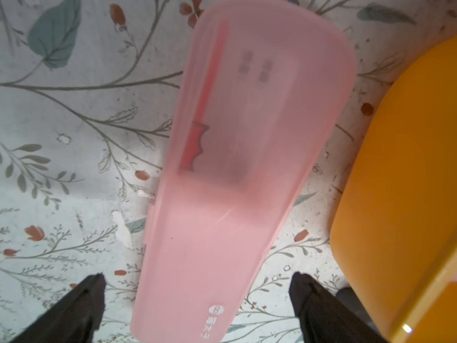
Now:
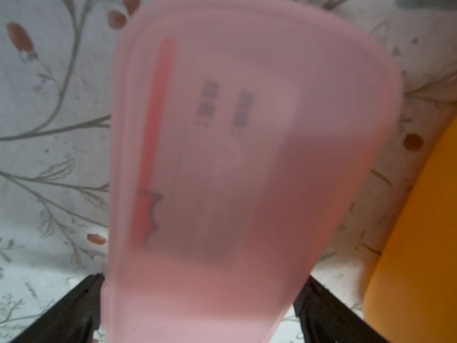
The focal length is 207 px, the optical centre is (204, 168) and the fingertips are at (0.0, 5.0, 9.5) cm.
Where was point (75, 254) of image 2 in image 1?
[123, 188]
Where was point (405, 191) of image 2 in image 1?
[362, 145]
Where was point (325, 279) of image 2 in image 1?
[307, 216]
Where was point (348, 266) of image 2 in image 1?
[323, 205]
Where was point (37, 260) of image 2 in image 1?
[90, 193]
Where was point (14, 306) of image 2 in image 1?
[62, 237]
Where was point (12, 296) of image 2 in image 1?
[62, 226]
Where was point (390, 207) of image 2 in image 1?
[352, 157]
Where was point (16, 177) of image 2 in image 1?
[90, 119]
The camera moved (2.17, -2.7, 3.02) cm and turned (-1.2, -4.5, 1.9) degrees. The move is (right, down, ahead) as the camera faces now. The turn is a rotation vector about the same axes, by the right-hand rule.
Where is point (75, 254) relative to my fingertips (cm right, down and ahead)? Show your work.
Match in image 1: (123, 188)
Lens distortion: small
With the camera's turn undone = (123, 188) rotated by (1.2, 4.5, -1.9) degrees = (142, 185)
Parallax in y = 185 - 254 = -69 px
Pixels from centre = 185 - 168 = 17 px
Depth = (focal length * move down - pixels from centre * move ahead) / parallax = (207 * (-2.7) - 17 * 3.02) / (-69) = (-558.9 - 51.34) / (-69) = -610.24 / (-69) = 8.8 cm
Right of the camera ~ -5.5 cm
Down from the camera ~ 3.4 cm
Offset = (right, down, depth) - fingertips = (-5.5, 3.4, 8.8) - (0.0, 5.0, 9.5) = (-5.5, -1.6, -0.7) cm
Would closing now pinch that exact spot? no
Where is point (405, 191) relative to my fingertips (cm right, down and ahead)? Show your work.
Match in image 1: (362, 145)
Lens distortion: small
With the camera's turn undone = (362, 145) rotated by (1.2, 4.5, -1.9) degrees = (389, 133)
Parallax in y = 133 - 191 = -58 px
Pixels from centre = 133 - 168 = -35 px
Depth = (focal length * move down - pixels from centre * move ahead) / parallax = (207 * (-2.7) - (-35) * 3.02) / (-58) = (-558.9 - (-105.7)) / (-58) = -453.2 / (-58) = 7.8 cm
Right of the camera = (x - centre x) * depth / focal length = (405 - 204) * 7.8 / 207 = 7.6 cm
Down from the camera = (y - centre y) * depth / focal length = (191 - 168) * 7.8 / 207 = 0.9 cm
Offset = (right, down, depth) - fingertips = (7.6, 0.9, 7.8) - (0.0, 5.0, 9.5) = (7.6, -4.1, -1.7) cm
Would closing now pinch that exact spot? no
